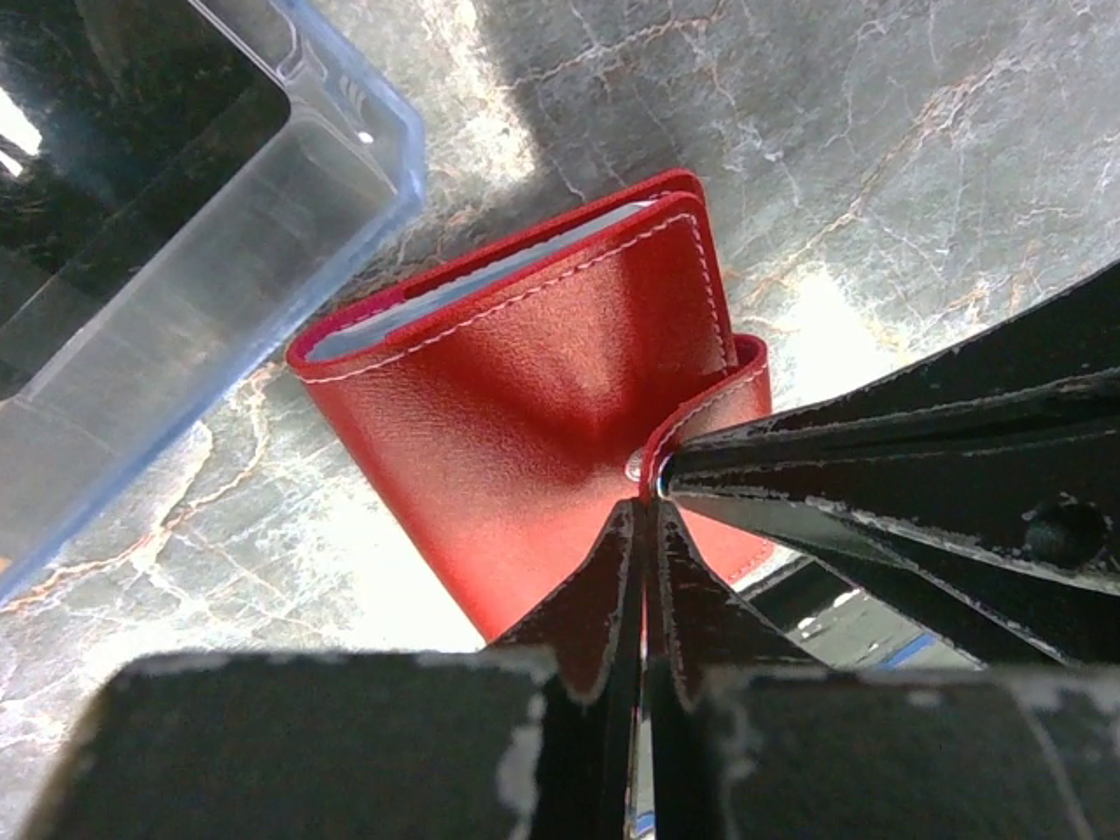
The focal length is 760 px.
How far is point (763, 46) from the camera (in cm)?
13.7
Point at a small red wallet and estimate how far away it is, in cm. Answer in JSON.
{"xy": [511, 380], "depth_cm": 13.3}
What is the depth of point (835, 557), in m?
0.143
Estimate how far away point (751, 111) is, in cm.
14.3
